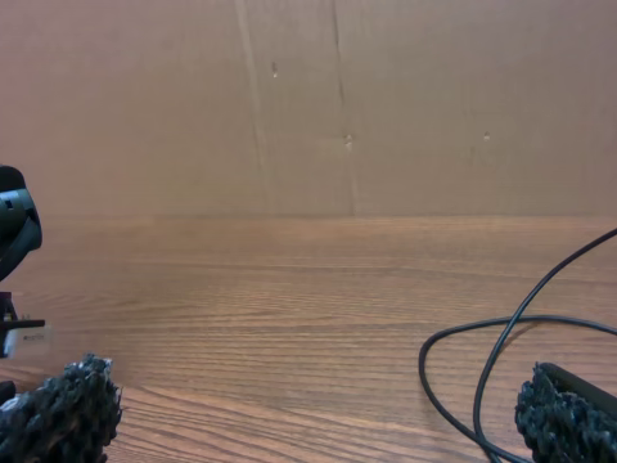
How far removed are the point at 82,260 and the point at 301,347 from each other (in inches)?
17.18

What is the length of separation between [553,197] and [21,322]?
2.010 ft

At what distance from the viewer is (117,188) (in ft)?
2.609

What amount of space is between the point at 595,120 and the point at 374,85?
11.15 inches

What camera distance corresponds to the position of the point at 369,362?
36.1 centimetres

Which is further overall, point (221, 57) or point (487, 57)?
point (221, 57)

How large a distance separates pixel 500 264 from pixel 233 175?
0.437m

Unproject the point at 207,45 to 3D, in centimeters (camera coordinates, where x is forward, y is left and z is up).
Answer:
(62.6, 15.0, 27.7)

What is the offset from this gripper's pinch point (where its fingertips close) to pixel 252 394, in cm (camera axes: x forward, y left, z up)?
(25.4, 5.0, -10.1)

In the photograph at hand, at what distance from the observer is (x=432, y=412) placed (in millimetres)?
303

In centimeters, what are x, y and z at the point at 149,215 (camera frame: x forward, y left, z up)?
(79.7, 29.7, 3.0)

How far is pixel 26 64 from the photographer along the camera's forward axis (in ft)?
2.451

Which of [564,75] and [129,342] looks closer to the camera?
[129,342]

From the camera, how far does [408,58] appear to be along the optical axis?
0.544 metres

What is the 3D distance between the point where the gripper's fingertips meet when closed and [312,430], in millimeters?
240

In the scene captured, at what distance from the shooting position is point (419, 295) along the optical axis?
43.9 centimetres

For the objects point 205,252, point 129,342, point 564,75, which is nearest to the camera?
point 129,342

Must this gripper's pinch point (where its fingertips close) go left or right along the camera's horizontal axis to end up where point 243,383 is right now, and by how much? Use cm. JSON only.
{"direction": "left", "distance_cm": 6.0}

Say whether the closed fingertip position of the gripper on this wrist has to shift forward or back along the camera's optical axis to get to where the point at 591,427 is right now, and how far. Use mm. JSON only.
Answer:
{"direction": "back", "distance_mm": 23}

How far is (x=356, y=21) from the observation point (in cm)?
54.5

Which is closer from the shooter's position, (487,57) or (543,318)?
(543,318)

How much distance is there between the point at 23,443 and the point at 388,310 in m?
0.379

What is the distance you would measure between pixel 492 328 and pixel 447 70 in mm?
340

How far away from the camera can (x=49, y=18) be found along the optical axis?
69.4 cm

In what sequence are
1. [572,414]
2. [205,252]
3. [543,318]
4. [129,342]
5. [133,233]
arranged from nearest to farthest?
[572,414], [543,318], [129,342], [205,252], [133,233]

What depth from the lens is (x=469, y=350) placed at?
13.87 inches

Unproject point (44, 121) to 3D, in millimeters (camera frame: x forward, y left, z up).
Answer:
(785, 486, 203)
